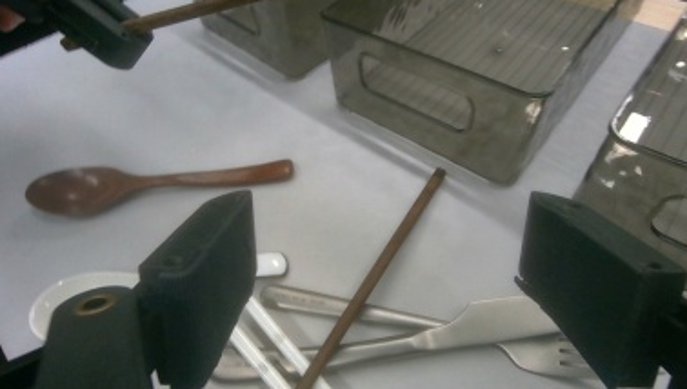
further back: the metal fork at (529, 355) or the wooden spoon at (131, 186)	The wooden spoon.
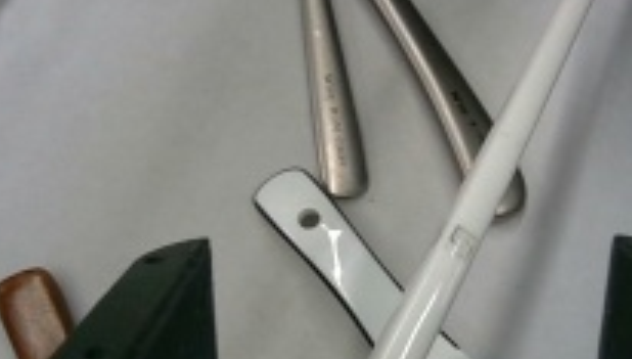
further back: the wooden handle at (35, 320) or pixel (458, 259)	The wooden handle at (35, 320).
